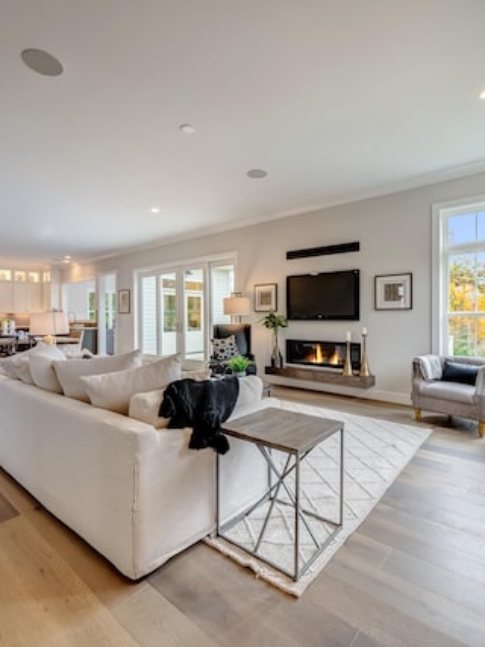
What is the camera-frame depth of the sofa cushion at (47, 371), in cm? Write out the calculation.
Opposite edges: (47, 344), (47, 390)
Actual size across the view ~ 30.5 cm
Apparent size = 390 - 344 = 46 px
Focal length ~ 350 px
Distance = focal length * actual size / apparent size = 350 * 30.5 / 46 = 232.1 cm
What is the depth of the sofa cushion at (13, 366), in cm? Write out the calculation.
Opposite edges: (0, 368), (28, 368)
Actual size across the view ~ 22.6 cm
Apparent size = 28 - 0 = 28 px
Distance = focal length * actual size / apparent size = 350 * 22.6 / 28 = 282.5 cm
